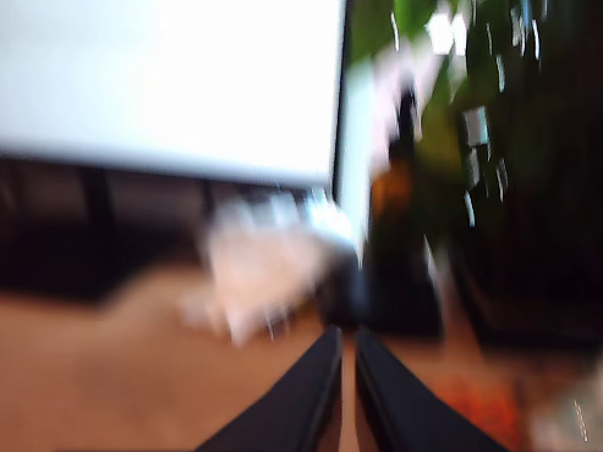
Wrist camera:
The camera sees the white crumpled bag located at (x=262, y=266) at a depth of 462 millimetres.
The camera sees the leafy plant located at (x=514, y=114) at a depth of 429 millimetres.
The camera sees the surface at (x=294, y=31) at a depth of 405 millimetres.
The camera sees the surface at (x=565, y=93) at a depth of 419 millimetres.
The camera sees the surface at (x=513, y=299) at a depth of 458 millimetres.
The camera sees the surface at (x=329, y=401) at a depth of 102 millimetres.
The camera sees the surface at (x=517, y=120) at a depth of 429 millimetres.
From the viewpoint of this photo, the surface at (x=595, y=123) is 421 millimetres away.
